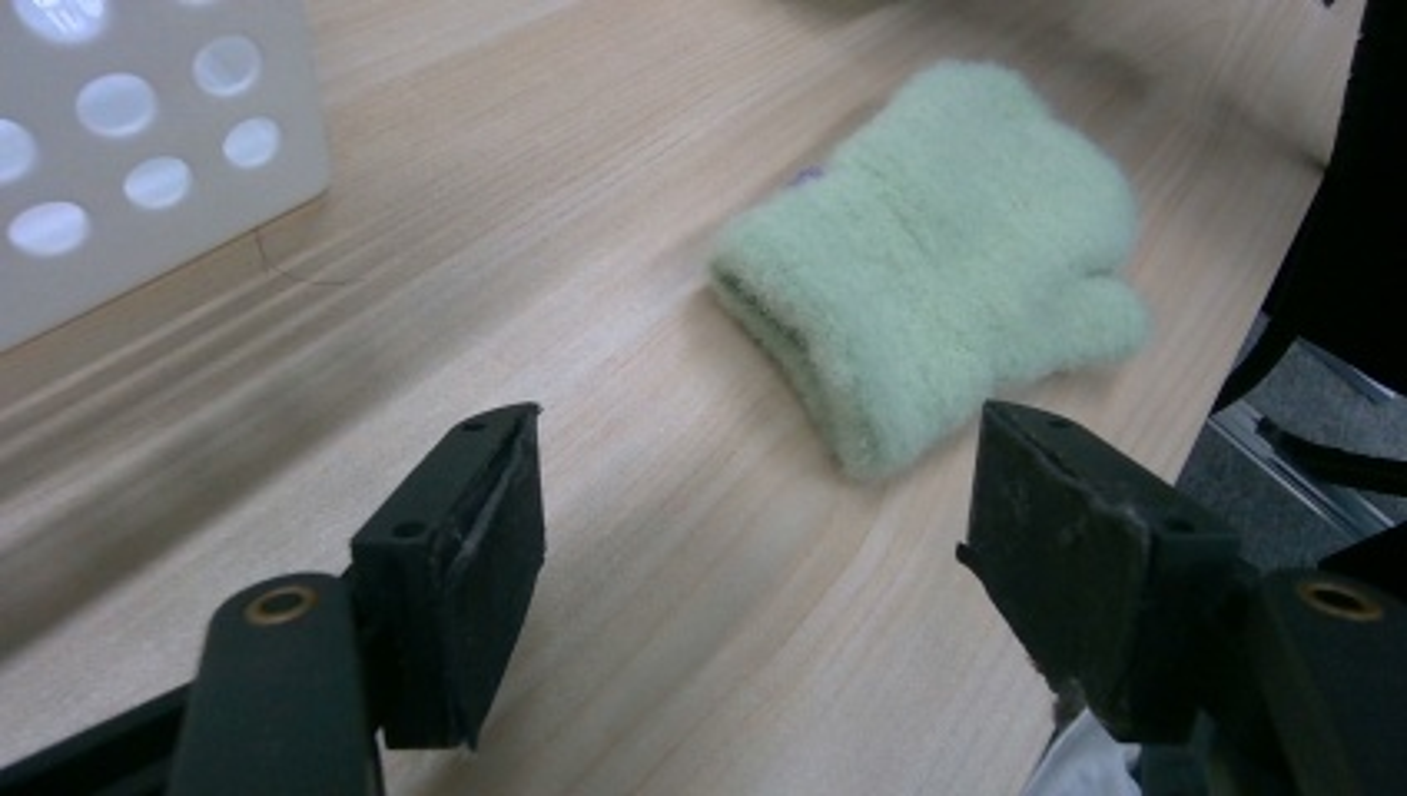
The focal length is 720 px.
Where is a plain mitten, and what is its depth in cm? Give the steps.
Position in the image: (937, 300)
Edge pixels: (846, 137), (1028, 382)
Span in the image = sqrt((1028 - 846)^2 + (382 - 137)^2) = 305 px
True span: about 6.6 cm
Distance = focal length * true span / span in the image = 720 * 6.6 / 305 = 15.6 cm
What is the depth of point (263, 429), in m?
0.12
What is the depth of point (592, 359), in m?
0.14
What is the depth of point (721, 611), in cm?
12.6
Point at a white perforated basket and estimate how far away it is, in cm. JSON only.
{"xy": [131, 150], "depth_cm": 10.0}
